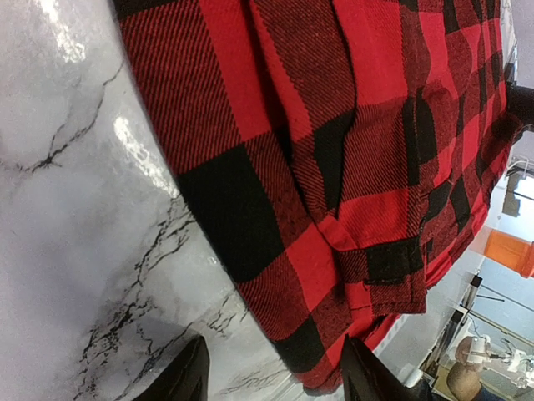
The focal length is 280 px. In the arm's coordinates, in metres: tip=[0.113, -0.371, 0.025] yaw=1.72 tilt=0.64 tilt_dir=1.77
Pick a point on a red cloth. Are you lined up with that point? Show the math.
Red cloth: at (335, 134)
Going straight down, the gripper lands at: (249, 327)
Error right in the picture ≈ 0.028 m
Error up in the picture ≈ 0.073 m
Picture right, in the arm's axes = (cos(yaw), sin(yaw)) = (cos(1.72), sin(1.72)) = (-0.149, 0.989)
Picture up, in the arm's axes = (-sin(yaw), cos(yaw)) = (-0.989, -0.149)
Move = error right × picture right + error up × picture up = 0.028 × (-0.149, 0.989) + 0.073 × (-0.989, -0.149) = (-0.076, 0.017) m
New position = tip + move = (0.113, -0.371) + (-0.076, 0.017) = (0.037, -0.354) m
Distance to move = √((-0.076)² + 0.017²) = 0.078 m
Lined up (within 0.02 m)? 0.078 ≥ 0.02, so no
